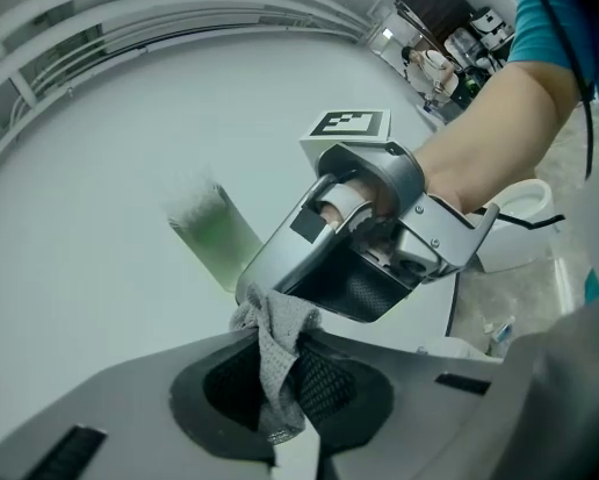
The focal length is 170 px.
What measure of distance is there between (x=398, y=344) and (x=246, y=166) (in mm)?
978

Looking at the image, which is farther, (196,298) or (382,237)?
(196,298)

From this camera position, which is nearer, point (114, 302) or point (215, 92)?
point (114, 302)

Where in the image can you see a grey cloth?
(276,349)

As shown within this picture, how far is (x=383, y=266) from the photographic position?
0.14 m

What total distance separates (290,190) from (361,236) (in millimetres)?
531

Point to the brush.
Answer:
[210,231]

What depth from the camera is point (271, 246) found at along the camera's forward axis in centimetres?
10.7

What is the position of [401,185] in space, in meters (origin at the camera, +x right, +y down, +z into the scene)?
(0.060, -0.031, 0.095)

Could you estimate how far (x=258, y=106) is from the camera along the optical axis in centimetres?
67.9

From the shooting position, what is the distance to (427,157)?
0.12 metres

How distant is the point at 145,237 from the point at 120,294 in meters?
0.17

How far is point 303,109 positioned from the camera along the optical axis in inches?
31.93

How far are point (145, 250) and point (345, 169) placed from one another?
1.680 feet

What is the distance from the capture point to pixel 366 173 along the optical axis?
4.25 inches

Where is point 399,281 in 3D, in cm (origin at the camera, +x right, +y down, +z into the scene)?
(7.9, 3.2, 12.9)

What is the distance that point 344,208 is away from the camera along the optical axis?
0.357ft

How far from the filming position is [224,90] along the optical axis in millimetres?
624

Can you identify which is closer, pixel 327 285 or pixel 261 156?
pixel 327 285
